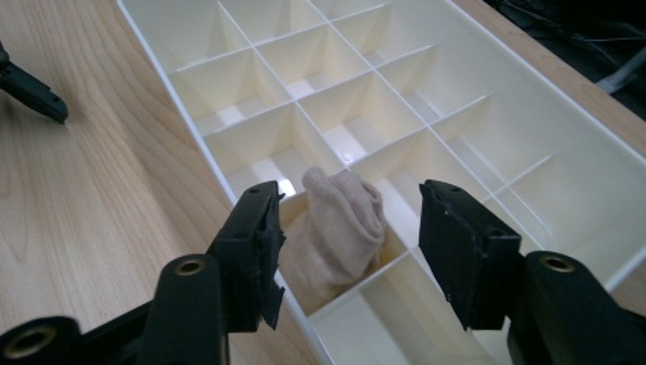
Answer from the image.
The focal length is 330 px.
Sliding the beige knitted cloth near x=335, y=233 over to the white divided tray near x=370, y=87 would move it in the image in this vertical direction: up.
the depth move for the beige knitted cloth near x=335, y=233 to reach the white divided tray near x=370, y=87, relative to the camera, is farther
